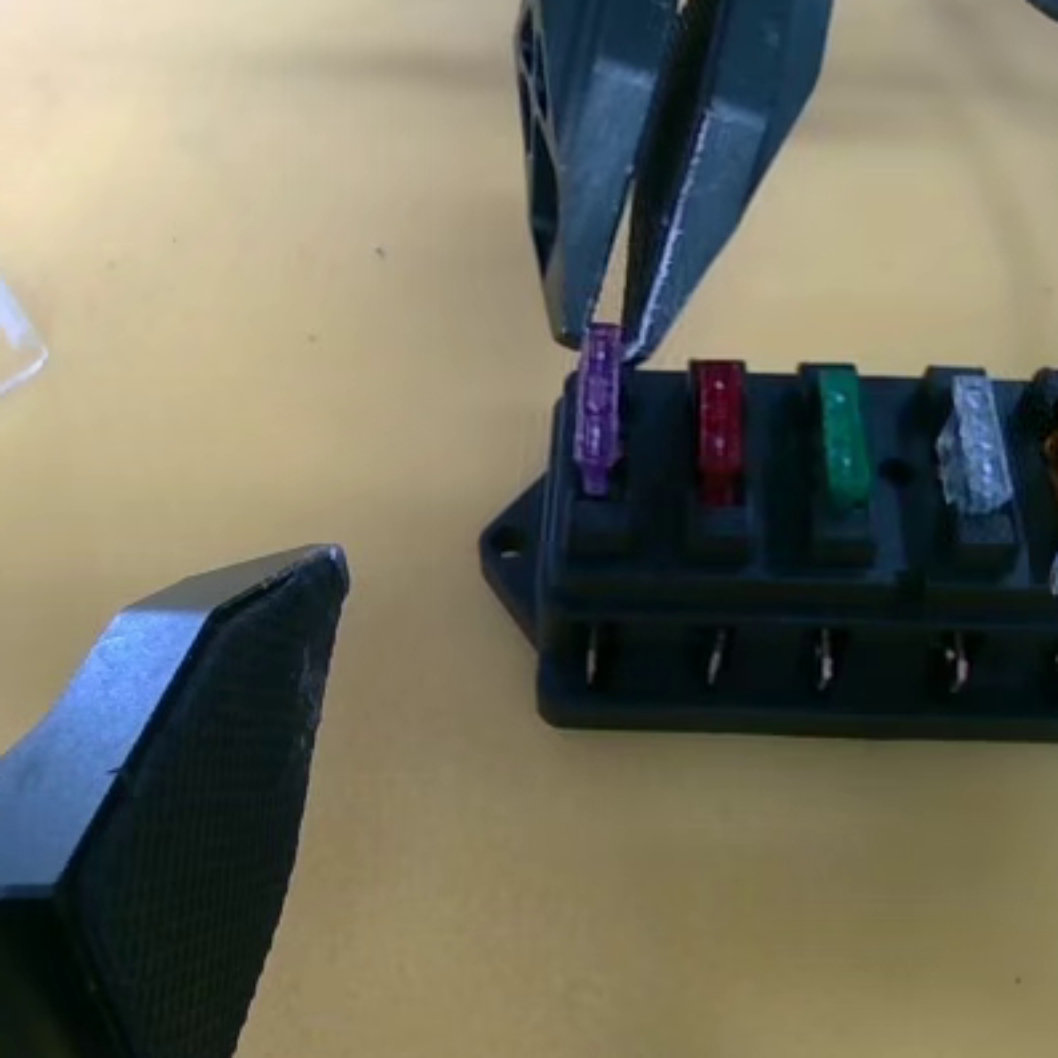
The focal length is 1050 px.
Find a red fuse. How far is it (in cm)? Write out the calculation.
Pixel: (718, 379)
Endpoints: (718, 361), (718, 505)
Apparent size = 505 - 361 = 144 px
Actual size: about 1.9 cm
Depth = focal length * actual size / apparent size = 1050 * 1.9 / 144 = 13.9 cm
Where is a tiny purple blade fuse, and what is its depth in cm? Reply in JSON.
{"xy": [598, 358], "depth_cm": 13.2}
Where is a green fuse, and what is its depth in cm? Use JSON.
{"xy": [835, 379], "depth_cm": 13.8}
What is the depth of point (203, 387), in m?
0.183
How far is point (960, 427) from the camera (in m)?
0.136
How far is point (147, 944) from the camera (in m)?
0.063
